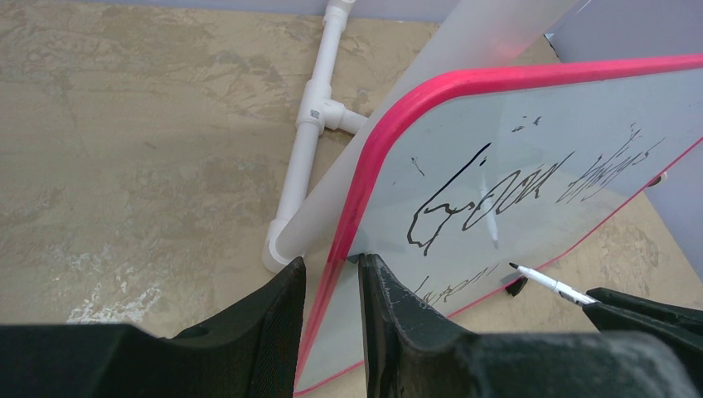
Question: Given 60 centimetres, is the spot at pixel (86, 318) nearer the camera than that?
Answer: Yep.

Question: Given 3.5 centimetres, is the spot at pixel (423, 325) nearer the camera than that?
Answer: Nope.

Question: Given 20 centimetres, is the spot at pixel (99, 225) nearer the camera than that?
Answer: Nope.

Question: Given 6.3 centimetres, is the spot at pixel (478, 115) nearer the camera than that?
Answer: Nope.

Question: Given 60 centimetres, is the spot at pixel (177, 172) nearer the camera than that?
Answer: Yep.

